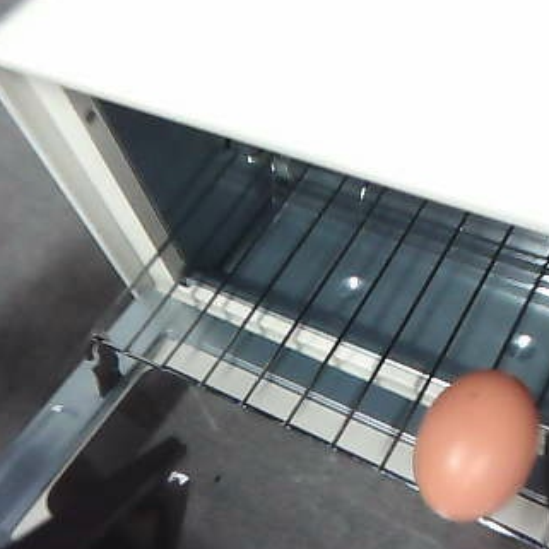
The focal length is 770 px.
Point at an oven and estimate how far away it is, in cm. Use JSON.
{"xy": [390, 132], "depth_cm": 24.2}
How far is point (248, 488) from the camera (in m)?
0.394
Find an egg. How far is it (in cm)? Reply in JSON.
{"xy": [474, 457], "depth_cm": 25.4}
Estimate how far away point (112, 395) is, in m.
0.440
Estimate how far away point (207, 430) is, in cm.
41.8
